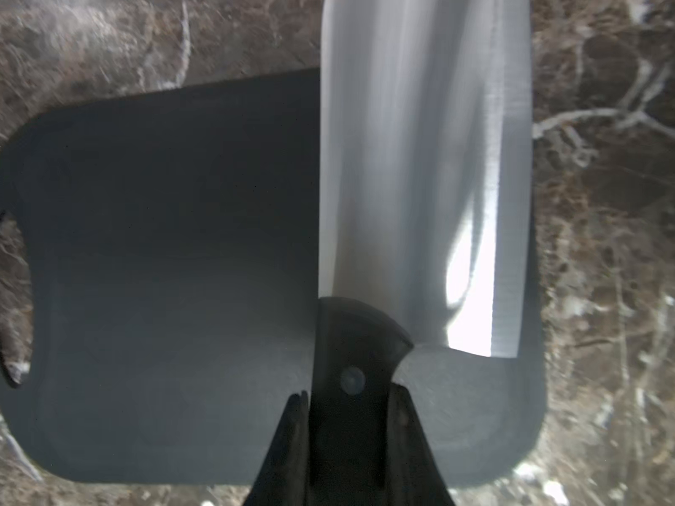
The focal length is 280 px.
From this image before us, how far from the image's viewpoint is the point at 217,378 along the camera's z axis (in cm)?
16.4

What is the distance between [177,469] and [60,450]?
0.078 metres

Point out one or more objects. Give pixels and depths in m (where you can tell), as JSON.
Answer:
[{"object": "knife", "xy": [419, 175]}, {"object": "matte black cutting board", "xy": [155, 284], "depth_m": 0.167}]

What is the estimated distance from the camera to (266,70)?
0.514 feet

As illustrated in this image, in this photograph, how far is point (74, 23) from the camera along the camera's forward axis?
168 mm

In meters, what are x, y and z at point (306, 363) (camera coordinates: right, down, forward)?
(-0.017, 0.058, 0.159)

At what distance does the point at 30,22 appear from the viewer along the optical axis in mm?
170

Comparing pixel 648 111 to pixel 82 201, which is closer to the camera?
pixel 648 111

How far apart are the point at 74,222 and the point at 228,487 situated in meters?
0.173

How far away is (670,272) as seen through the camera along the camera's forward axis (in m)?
0.143

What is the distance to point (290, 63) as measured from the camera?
0.155 m

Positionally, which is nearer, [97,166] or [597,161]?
[597,161]

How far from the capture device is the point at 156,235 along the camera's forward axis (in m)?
0.166

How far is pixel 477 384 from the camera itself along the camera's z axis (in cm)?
15.1

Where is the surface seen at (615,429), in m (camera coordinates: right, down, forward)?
(0.141, 0.084, 0.145)

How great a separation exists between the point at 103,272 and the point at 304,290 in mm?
123

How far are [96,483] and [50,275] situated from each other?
0.408 ft
